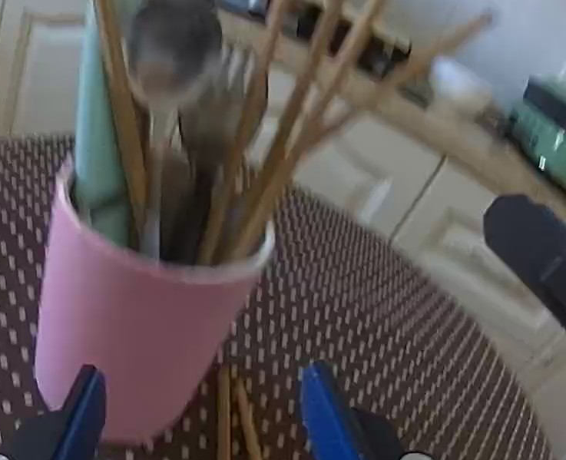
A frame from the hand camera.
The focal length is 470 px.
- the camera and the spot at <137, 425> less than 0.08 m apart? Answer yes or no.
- No
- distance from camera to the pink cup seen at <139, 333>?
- 0.148 m
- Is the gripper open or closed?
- It's open.
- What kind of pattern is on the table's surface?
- It is dark brown with rows of small, light dashes.
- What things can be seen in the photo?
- There is a pink cup holding chopsticks and metal utensils, two more sticks on a patterned table, cream cabinets and a counter behind, and parts of the gripper.
